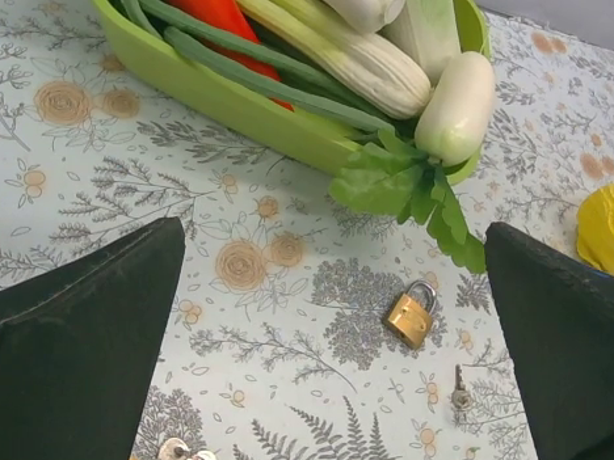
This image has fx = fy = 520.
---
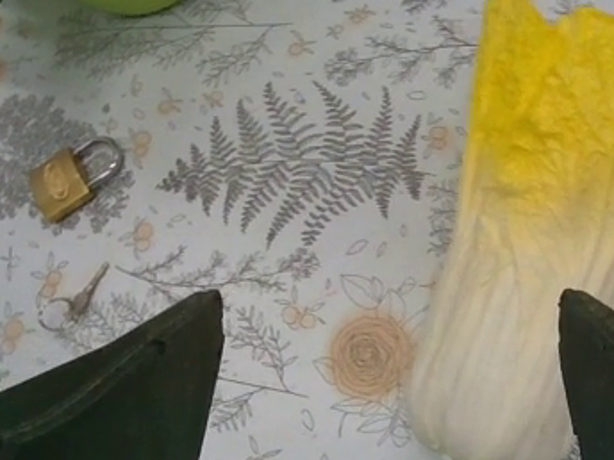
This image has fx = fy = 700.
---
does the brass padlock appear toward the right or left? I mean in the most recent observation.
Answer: left
